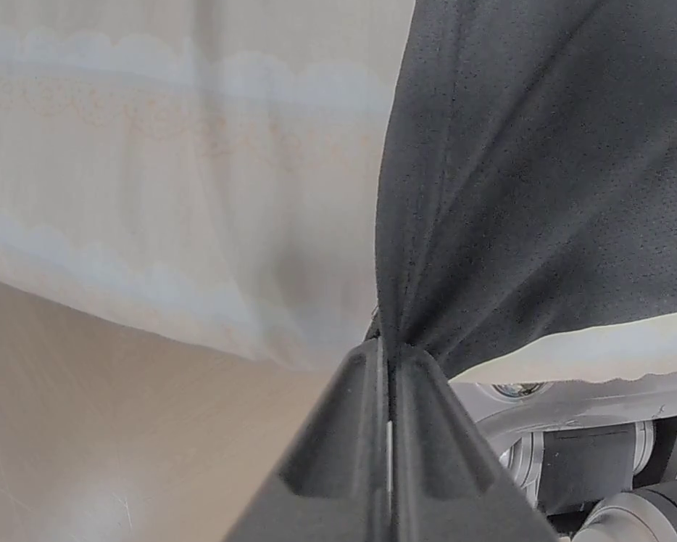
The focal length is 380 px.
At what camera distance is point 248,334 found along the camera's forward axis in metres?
0.137

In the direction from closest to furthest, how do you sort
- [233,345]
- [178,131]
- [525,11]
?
[525,11], [178,131], [233,345]

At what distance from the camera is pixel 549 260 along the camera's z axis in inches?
4.14

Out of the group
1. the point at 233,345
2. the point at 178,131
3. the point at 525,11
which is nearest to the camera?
the point at 525,11

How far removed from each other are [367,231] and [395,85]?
0.046 m

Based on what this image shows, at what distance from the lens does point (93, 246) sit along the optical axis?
13.2 centimetres

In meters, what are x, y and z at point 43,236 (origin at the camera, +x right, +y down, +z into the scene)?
(-0.119, -0.006, 0.135)

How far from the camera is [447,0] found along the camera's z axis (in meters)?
0.090

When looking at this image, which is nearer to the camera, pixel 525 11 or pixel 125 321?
pixel 525 11

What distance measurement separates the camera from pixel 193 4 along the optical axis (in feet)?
0.347

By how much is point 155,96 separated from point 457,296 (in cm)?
11.8

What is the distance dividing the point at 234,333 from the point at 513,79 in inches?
4.97

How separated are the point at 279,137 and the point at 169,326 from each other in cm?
8.5

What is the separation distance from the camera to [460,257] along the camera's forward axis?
105mm

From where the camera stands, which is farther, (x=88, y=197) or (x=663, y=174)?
(x=88, y=197)

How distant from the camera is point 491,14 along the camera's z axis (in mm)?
89

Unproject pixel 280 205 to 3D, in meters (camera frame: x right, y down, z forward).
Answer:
(-0.018, -0.020, 0.117)

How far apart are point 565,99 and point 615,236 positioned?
0.047 meters

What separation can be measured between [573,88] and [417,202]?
6.3cm

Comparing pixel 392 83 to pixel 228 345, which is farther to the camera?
pixel 228 345

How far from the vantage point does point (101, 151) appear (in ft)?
0.401

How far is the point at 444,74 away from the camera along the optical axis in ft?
0.312

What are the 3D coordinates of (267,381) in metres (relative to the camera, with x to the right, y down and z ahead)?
(-0.112, 0.175, 0.608)
